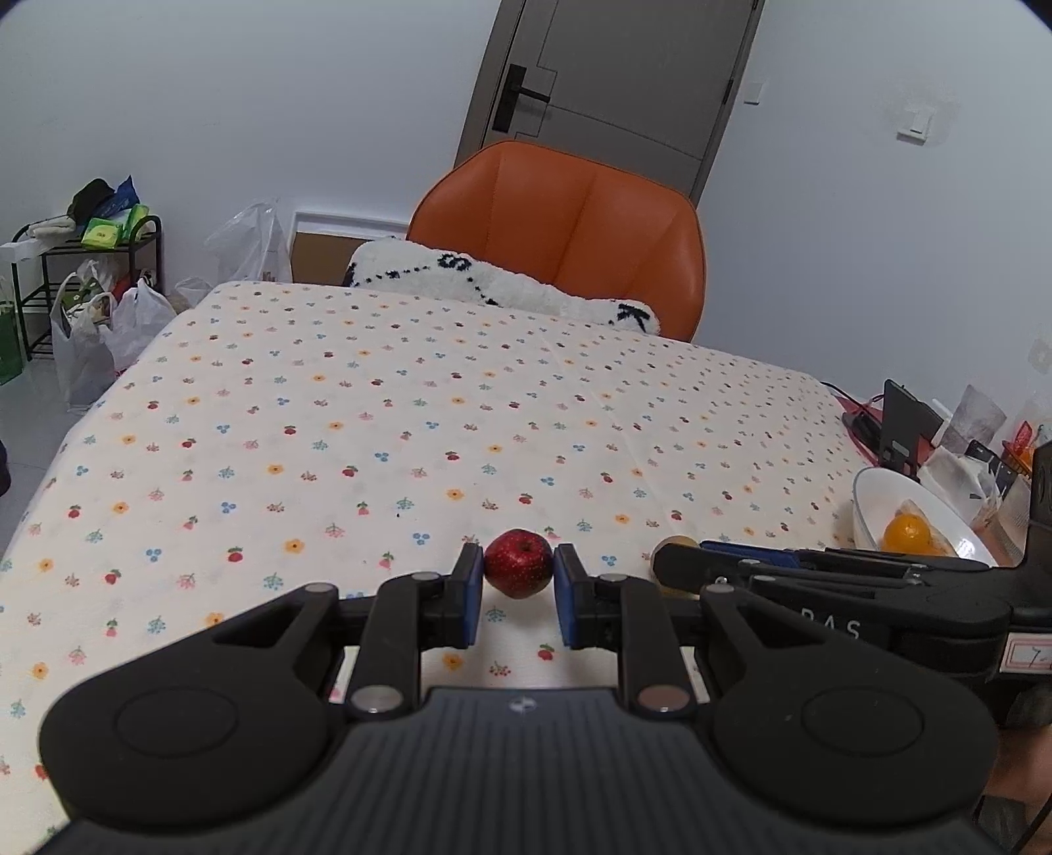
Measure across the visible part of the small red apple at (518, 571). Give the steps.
True size ≈ 2.2 cm
Endpoints: (518, 529), (518, 599)
Size in pixels = 599 - 529 = 70 px
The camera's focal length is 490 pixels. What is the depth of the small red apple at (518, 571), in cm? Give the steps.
Distance from the camera = focal length * true size / size in pixels = 490 * 2.2 / 70 = 15.4 cm
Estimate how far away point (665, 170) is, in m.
1.51
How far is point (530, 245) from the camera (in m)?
0.76
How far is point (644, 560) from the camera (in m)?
0.23
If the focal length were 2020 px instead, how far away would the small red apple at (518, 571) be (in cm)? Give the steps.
Distance from the camera = focal length * true size / size in pixels = 2020 * 2.2 / 70 = 63.5 cm
